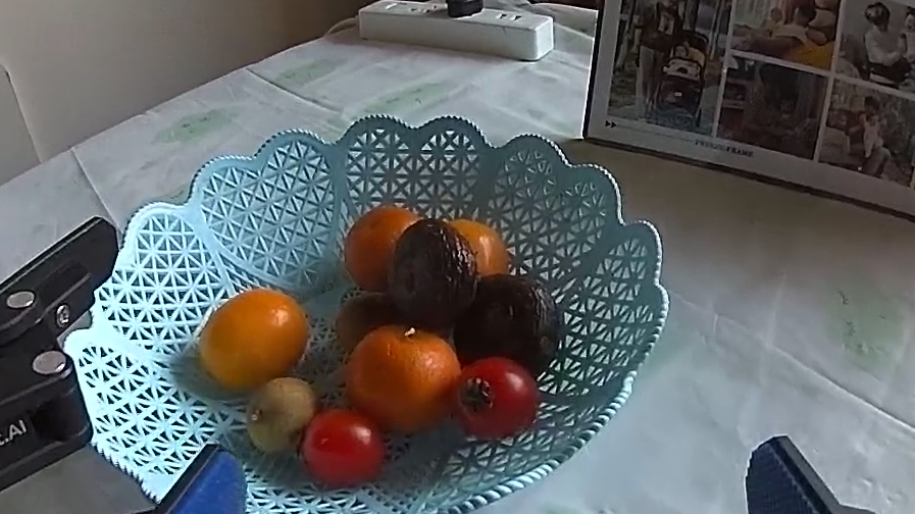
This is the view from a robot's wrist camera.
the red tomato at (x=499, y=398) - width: 1.0 in
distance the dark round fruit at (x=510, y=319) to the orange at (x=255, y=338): 3.7 in
